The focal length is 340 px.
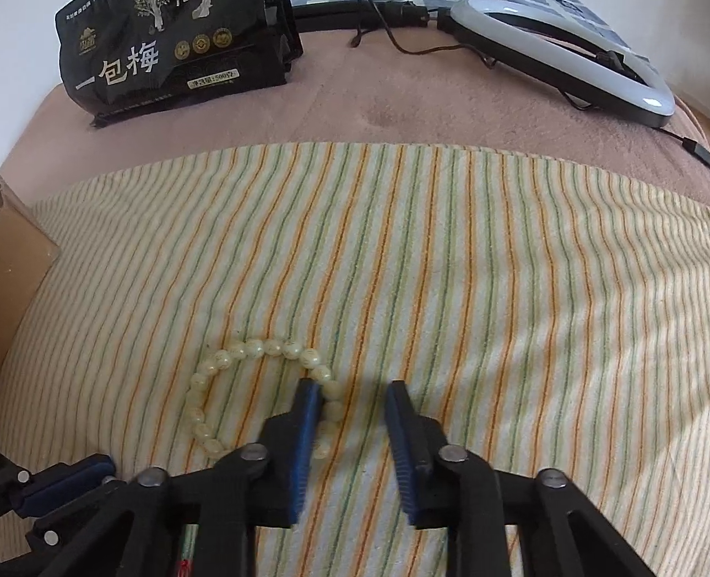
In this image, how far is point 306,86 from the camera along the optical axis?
0.224 metres

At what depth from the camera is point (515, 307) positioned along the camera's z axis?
0.128m

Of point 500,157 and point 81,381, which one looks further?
point 500,157

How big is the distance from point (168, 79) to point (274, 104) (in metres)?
0.108

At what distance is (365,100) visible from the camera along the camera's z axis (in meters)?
0.208

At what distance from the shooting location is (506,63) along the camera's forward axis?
210mm

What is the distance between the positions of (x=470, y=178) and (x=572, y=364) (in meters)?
0.102

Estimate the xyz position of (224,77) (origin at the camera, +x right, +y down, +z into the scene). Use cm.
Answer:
(-10.2, -16.9, 21.7)

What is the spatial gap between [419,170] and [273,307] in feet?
0.329

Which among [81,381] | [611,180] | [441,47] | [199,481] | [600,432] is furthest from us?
[441,47]

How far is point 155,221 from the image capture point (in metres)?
0.169

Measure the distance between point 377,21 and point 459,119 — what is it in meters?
0.183

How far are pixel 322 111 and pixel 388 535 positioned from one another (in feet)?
0.772

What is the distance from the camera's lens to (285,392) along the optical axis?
12.2cm

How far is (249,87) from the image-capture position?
0.228 meters

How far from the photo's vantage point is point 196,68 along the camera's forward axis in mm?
208

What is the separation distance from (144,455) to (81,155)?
294 mm

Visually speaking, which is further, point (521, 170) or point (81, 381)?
point (521, 170)

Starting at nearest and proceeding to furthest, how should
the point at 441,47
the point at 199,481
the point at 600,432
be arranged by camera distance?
the point at 199,481 → the point at 600,432 → the point at 441,47

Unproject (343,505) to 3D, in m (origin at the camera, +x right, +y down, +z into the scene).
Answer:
(-0.003, 0.076, 0.101)

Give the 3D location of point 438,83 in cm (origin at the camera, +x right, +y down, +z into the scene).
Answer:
(6.3, -15.3, 21.5)

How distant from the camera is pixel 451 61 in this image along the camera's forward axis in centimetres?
23.1

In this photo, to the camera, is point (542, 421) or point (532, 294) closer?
point (542, 421)
